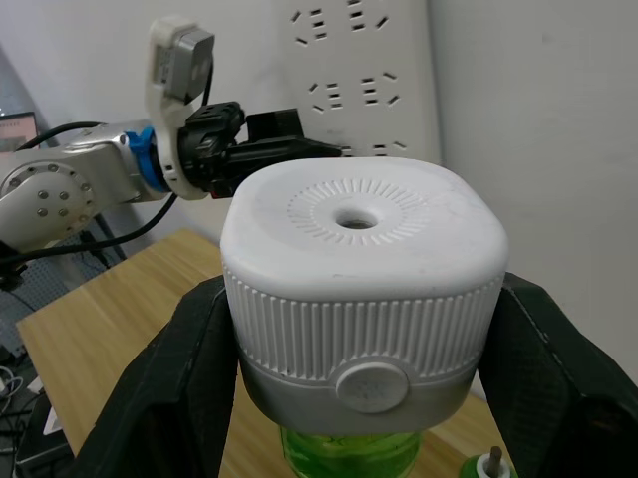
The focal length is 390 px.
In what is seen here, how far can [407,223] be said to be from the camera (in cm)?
7.7

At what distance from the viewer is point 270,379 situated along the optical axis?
7.3 cm

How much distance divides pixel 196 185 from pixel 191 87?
0.209ft

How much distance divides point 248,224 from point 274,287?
0.055ft

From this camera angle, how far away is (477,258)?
0.07m

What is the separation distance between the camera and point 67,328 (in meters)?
0.59

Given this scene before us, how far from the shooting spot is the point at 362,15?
0.21 meters

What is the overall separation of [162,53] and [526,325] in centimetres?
22.5

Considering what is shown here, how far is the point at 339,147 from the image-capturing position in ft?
0.85

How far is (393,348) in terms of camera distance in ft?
0.22

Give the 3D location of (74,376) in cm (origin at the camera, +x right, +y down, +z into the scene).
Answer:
(-32.5, 18.3, 50.8)

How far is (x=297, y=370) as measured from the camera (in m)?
0.07

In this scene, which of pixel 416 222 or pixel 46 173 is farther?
pixel 46 173

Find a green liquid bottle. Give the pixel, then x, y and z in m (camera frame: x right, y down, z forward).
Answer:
(349, 453), at (0.006, 0.049, 0.088)

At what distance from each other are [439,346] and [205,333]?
0.04 metres

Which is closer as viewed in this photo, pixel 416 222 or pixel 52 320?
pixel 416 222

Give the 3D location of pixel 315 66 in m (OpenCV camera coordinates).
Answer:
(-0.003, -0.107, 0.241)

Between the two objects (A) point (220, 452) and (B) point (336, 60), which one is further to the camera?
(B) point (336, 60)
